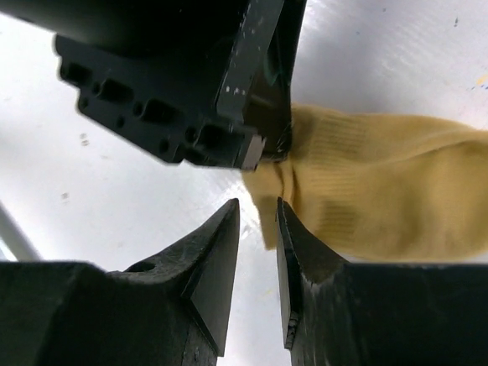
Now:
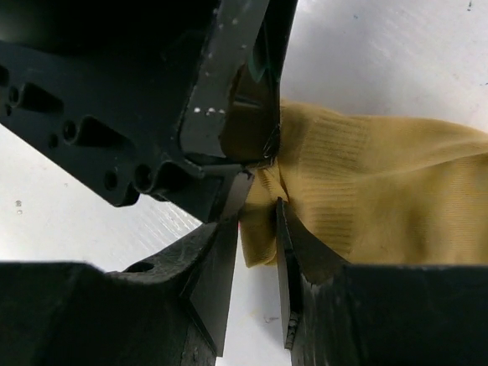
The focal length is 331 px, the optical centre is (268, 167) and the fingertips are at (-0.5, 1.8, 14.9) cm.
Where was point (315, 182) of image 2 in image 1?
[322, 173]
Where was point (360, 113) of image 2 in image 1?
[360, 112]
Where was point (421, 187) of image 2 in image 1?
[414, 174]
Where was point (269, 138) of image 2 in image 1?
[282, 134]
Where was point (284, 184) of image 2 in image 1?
[295, 175]
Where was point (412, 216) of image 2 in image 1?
[406, 200]
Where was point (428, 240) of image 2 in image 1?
[421, 221]
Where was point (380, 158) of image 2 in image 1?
[377, 149]
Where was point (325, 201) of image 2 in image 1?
[331, 189]
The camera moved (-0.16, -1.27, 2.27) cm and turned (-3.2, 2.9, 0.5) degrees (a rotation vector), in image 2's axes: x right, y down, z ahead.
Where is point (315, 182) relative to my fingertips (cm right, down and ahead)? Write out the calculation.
Same point in image 1: (322, 173)
Lens distortion: small
With the camera's turn undone = (322, 173) rotated by (3.2, -2.9, -0.5) degrees = (305, 154)
Parallax in y = 154 − 182 = -28 px
Pixels from centre = 154 − 167 = -13 px
Depth = (focal length × move down − pixels from centre × move ahead) / parallax = (331 × (-1.27) − (-13) × 2.27) / (-28) = (-420.37 − (-29.51)) / (-28) = -390.86 / (-28) = 14.0 cm
Right of the camera = (x − centre x) × depth / focal length = (315 − 268) × 14.0 / 331 = 2.0 cm
Down from the camera = (y − centre y) × depth / focal length = (182 − 167) × 14.0 / 331 = 0.6 cm
From the fingertips = (right, down, depth) − fingertips = (2.0, 0.6, 14.0) − (-0.5, 1.8, 14.9) = (2.5, -1.2, -0.9) cm
Would closing now pinch that exact spot? maybe
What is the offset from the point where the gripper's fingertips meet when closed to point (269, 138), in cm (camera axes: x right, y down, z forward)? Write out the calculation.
Same point in image 1: (282, 134)
Lens distortion: small
With the camera's turn undone = (282, 134) rotated by (3.2, -2.9, -0.5) degrees = (265, 115)
Parallax in y = 115 − 138 = -23 px
Pixels from centre = 115 − 167 = -52 px
Depth = (focal length × move down − pixels from centre × move ahead) / parallax = (331 × (-1.27) − (-52) × 2.27) / (-23) = (-420.37 − (-118.04)) / (-23) = -302.33 / (-23) = 13.1 cm
Right of the camera = (x − centre x) × depth / focal length = (269 − 268) × 13.1 / 331 = 0.0 cm
Down from the camera = (y − centre y) × depth / focal length = (138 − 167) × 13.1 / 331 = -1.1 cm
From the fingertips = (right, down, depth) − fingertips = (0.0, -1.1, 13.1) − (-0.5, 1.8, 14.9) = (0.5, -2.9, -1.8) cm
Would closing now pinch that exact spot? no
